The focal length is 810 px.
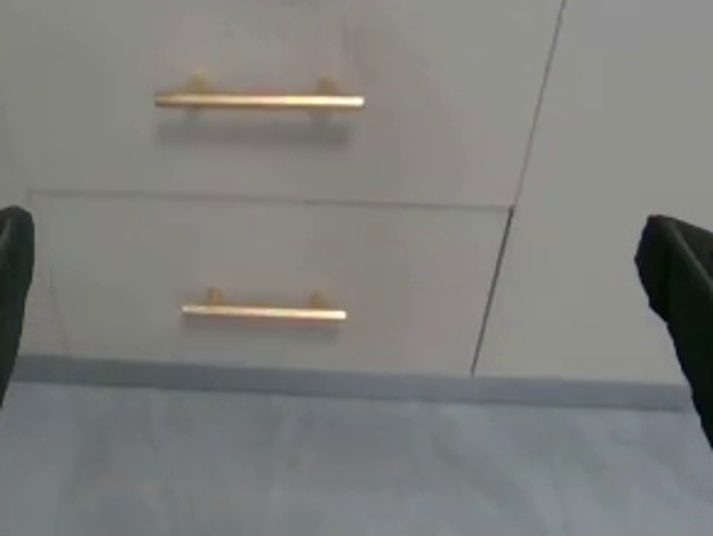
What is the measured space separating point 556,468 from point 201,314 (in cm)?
41.0

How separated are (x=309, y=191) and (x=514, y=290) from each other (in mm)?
218

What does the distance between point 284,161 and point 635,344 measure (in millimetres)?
400

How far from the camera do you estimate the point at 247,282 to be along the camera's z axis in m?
0.734

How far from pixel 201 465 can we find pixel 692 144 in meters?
0.566

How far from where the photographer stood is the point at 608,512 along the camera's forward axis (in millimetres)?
843

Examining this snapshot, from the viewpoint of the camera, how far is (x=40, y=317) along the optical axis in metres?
0.775

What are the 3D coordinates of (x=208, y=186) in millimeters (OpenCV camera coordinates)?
(-123, -67, 652)

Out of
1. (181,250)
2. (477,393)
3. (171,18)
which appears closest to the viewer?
(171,18)

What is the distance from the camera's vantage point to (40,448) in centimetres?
86.0

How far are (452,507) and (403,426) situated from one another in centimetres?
10.4

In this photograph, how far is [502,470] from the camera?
0.865 metres

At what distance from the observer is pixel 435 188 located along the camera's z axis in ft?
2.162

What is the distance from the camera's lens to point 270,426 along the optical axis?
35.01 inches

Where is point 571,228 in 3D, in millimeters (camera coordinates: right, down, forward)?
(178, -33, 694)

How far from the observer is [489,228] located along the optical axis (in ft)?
2.269

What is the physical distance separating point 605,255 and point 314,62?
316mm

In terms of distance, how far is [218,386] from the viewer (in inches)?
36.02

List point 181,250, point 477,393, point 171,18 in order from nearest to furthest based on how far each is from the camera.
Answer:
point 171,18
point 181,250
point 477,393

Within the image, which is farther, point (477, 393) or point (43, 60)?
point (477, 393)

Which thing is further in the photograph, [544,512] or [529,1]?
[544,512]

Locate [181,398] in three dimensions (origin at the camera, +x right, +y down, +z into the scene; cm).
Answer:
(-20.4, 15.1, 91.3)

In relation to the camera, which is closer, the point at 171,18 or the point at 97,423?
the point at 171,18
